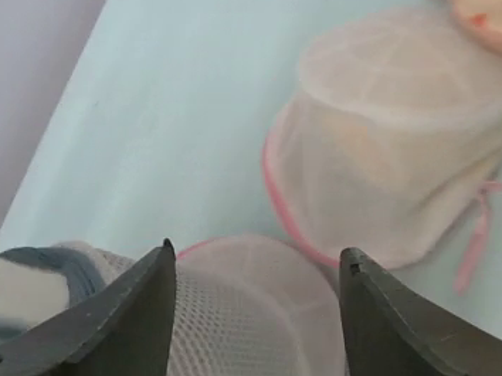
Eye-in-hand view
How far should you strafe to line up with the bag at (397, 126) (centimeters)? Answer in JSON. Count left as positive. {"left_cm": -8.5}
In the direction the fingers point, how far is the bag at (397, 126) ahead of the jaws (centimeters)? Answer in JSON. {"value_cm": 16.4}
